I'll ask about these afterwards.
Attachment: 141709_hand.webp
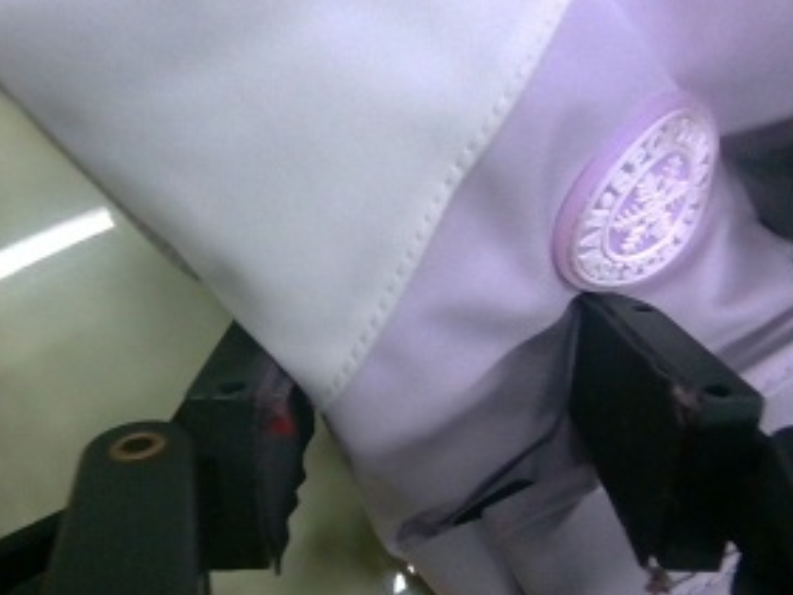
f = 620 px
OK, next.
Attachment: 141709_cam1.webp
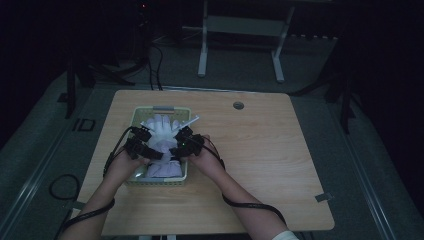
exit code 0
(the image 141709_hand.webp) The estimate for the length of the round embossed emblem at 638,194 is 28 mm.
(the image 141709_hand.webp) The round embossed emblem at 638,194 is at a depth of 80 mm.
